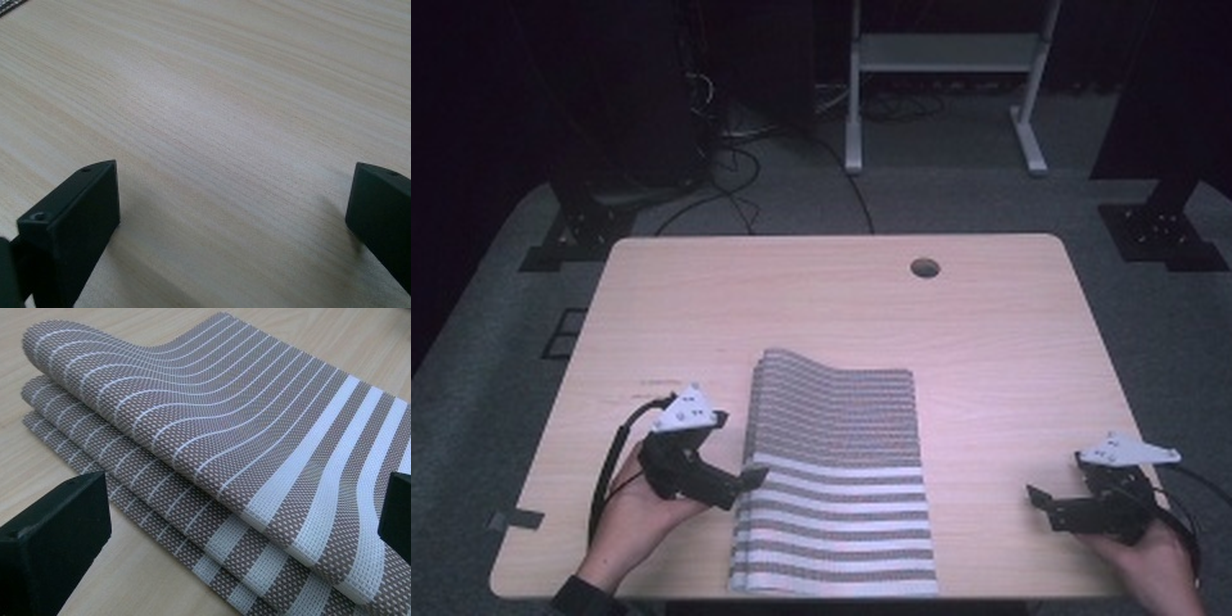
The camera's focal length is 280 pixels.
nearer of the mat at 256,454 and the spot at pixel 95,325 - the mat at 256,454
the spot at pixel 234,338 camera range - 28.2 cm
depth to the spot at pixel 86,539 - 7.5 cm
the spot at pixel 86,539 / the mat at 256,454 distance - 9.5 cm
